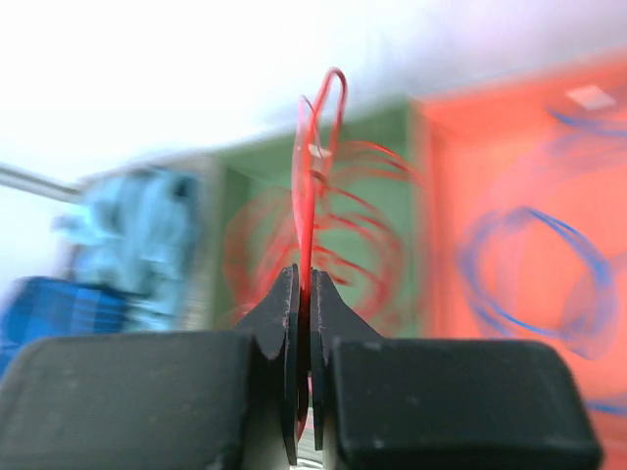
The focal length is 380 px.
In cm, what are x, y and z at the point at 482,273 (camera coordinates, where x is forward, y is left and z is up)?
(25.6, -11.2, -2.6)

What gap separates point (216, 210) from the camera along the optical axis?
1.084 feet

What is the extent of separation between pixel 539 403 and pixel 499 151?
27.1 cm

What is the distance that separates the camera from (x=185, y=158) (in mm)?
467

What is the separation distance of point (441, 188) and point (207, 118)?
9.29 inches

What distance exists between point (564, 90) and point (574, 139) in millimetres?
47

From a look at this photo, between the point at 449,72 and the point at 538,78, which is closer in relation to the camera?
the point at 538,78

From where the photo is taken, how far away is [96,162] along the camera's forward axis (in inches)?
20.51

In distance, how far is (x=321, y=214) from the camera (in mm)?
338

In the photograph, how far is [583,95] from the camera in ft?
0.697

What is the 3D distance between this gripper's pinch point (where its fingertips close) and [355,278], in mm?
162

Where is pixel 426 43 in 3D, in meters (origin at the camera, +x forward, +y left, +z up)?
(0.250, -0.073, 0.126)

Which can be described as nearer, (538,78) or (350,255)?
(538,78)

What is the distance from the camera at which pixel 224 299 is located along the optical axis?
1.119 ft

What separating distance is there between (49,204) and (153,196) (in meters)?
0.355

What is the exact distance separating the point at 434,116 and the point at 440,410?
24.1cm

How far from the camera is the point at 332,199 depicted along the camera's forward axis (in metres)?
0.335

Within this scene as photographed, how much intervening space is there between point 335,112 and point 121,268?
260 millimetres

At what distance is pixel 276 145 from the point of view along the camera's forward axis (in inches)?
12.13

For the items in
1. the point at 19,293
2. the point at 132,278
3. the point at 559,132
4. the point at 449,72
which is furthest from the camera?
the point at 19,293

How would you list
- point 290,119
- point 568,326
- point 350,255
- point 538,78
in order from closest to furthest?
point 538,78 → point 568,326 → point 350,255 → point 290,119

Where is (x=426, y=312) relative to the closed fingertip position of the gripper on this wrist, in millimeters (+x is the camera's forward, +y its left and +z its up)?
(66, -66, -26)

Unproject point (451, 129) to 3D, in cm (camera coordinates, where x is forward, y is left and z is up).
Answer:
(25.9, -9.2, 7.1)

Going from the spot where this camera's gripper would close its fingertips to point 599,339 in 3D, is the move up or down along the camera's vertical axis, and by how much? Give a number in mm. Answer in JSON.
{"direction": "down", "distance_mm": 41}

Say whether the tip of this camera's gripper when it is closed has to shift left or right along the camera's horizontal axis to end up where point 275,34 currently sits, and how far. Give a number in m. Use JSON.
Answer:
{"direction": "left", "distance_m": 0.023}

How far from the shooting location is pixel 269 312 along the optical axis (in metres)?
0.098

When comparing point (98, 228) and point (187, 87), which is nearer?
point (187, 87)
